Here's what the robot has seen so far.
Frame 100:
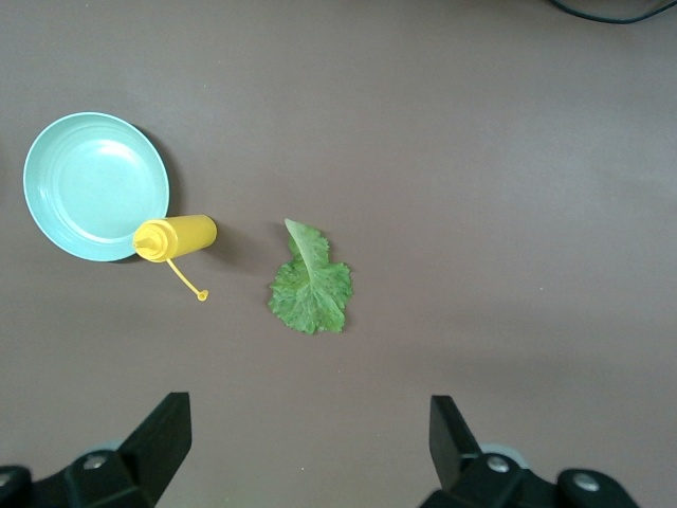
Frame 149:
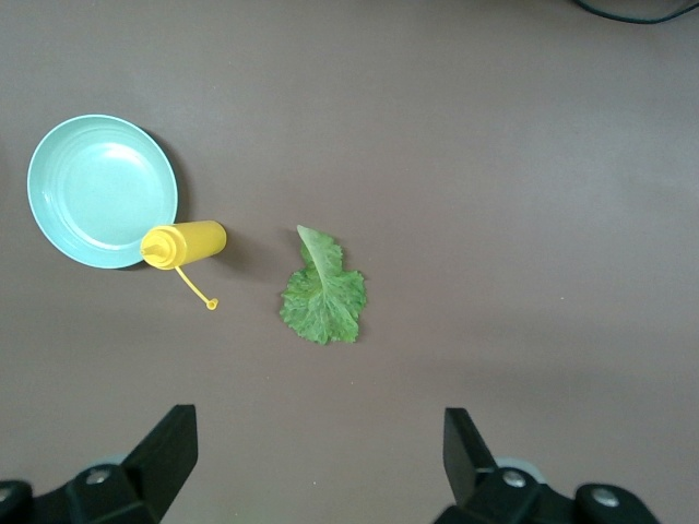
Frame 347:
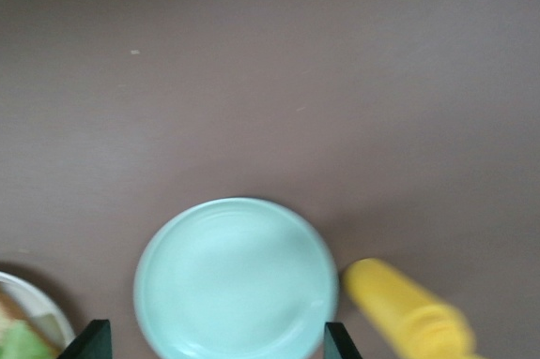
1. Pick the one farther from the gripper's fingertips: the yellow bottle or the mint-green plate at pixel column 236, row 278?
mint-green plate
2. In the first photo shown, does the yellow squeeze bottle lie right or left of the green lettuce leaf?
left
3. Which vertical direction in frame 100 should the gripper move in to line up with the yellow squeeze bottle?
up
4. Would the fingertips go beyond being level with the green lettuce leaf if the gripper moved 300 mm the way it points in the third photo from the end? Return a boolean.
False
